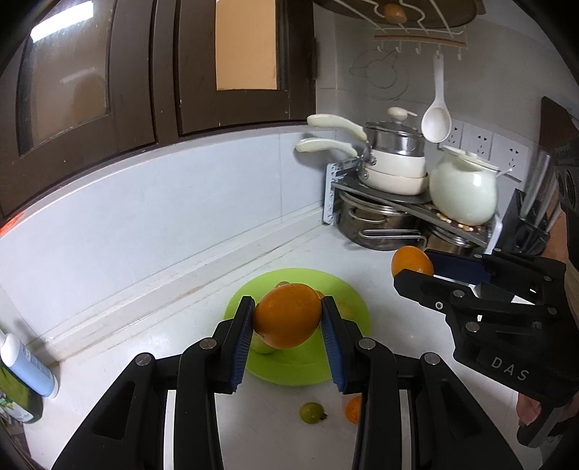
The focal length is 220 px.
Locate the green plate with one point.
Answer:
(347,300)

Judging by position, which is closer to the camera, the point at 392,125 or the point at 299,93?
the point at 392,125

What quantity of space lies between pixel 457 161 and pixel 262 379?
0.458 meters

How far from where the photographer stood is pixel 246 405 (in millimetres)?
224

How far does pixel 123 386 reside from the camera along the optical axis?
4.9cm

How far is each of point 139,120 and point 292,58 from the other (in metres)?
0.375

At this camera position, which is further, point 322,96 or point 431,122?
point 322,96

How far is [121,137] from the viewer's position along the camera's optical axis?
257 millimetres

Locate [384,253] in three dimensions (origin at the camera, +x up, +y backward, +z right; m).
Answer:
(-0.020, -0.484, 0.225)

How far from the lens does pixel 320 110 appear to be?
1.663ft

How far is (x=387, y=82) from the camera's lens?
0.394 meters

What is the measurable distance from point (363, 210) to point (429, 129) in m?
0.241

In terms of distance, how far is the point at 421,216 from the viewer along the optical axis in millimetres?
376

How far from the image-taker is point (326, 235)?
0.552m

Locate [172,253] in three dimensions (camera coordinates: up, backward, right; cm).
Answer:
(-1.4, -35.1, -19.8)

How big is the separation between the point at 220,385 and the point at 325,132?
0.542 metres

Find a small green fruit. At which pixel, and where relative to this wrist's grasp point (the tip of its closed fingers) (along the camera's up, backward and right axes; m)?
[312,412], offset (-0.153, -0.066, 0.029)

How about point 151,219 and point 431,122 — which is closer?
point 151,219

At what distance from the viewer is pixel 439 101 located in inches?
12.57
